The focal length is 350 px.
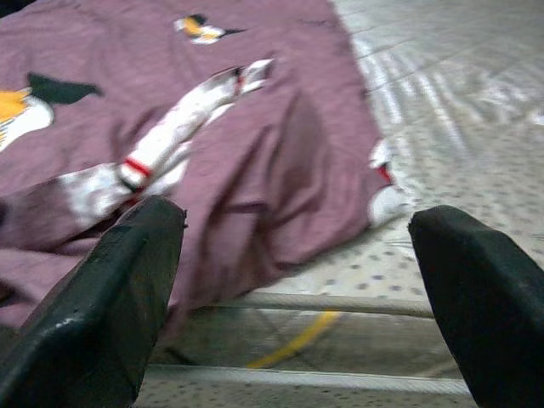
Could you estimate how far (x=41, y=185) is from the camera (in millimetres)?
237

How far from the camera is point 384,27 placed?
0.795 m

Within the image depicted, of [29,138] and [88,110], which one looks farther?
[88,110]

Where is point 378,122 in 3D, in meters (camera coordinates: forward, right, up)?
(0.483, 0.146, 0.109)

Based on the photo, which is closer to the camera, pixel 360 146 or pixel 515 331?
pixel 515 331

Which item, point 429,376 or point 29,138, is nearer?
point 29,138

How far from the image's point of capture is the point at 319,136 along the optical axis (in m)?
0.333

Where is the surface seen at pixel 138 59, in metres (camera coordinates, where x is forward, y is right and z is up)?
(0.512, -0.200, 0.210)

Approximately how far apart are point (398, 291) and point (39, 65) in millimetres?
530

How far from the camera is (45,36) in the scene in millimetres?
546

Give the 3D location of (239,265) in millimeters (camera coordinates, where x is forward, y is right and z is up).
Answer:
(232, -23, -43)

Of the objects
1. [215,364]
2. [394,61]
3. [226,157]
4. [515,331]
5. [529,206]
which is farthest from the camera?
[394,61]

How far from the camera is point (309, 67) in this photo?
0.529 metres

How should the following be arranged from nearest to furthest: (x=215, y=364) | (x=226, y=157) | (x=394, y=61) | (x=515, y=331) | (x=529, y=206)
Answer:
(x=515, y=331)
(x=226, y=157)
(x=215, y=364)
(x=529, y=206)
(x=394, y=61)

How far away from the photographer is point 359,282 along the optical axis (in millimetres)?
294

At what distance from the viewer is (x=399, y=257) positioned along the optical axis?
31.6cm

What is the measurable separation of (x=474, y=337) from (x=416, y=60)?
0.700 meters

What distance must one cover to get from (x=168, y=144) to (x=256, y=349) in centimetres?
18.1

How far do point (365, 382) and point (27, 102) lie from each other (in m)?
0.463

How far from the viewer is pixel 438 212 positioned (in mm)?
90

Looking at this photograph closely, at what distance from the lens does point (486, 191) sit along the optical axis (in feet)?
1.299

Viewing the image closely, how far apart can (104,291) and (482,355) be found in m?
0.073

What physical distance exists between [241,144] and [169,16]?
547 mm
